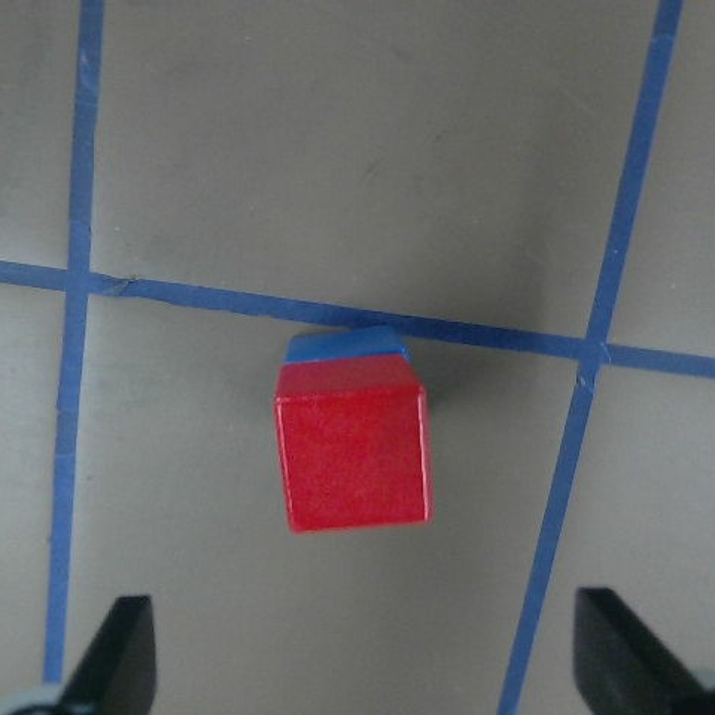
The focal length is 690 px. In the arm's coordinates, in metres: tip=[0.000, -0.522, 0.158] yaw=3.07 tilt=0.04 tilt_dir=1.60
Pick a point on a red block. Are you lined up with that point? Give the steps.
Red block: pixel (350, 413)
Going straight down, the gripper lands at: (345, 502)
Offset right in the picture: about 0.002 m
Offset up in the picture: about 0.031 m
Picture right, in the arm's axes = (cos(yaw), sin(yaw)) = (cos(3.07), sin(3.07)) = (-0.997, 0.072)
Picture up, in the arm's axes = (-sin(yaw), cos(yaw)) = (-0.072, -0.997)
Move = offset right * picture right + offset up * picture up = 0.002 * (-0.997, 0.072) + 0.031 * (-0.072, -0.997) = (-0.004, -0.031) m
Target = tip + move = (0.000, -0.522) + (-0.004, -0.031) = (-0.004, -0.553) m
Distance to move = sqrt((-0.004)^2 + (-0.031)^2) = 0.031 m
Lined up (within 0.02 m)? 0.031 >= 0.02, so no
